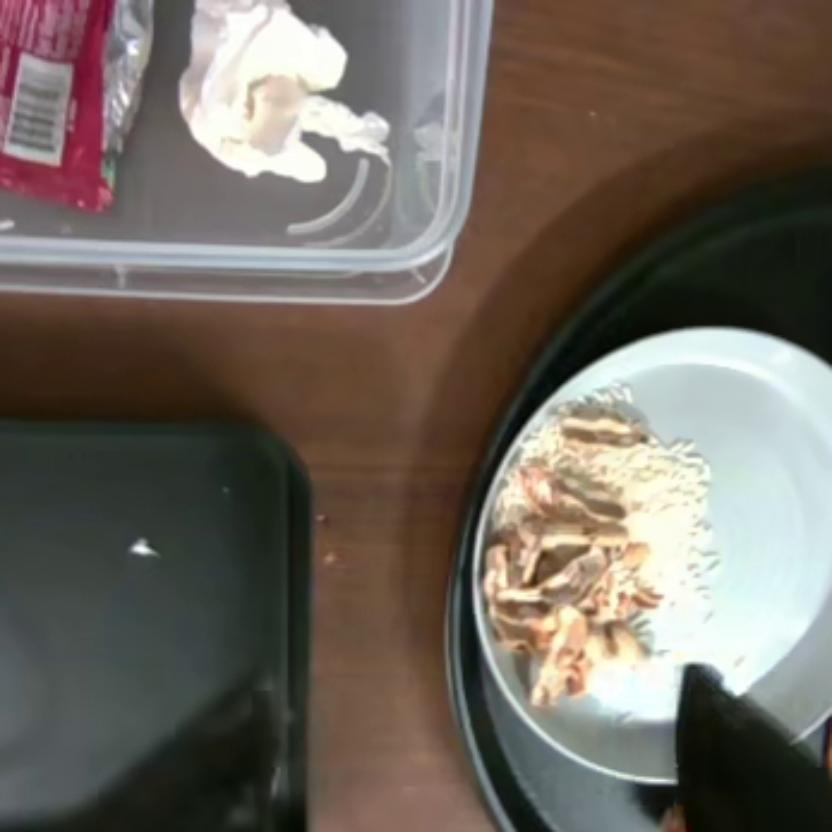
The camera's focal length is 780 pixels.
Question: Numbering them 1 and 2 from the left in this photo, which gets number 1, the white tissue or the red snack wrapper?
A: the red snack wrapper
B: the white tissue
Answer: A

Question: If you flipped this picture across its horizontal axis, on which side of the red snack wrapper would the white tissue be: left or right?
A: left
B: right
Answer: B

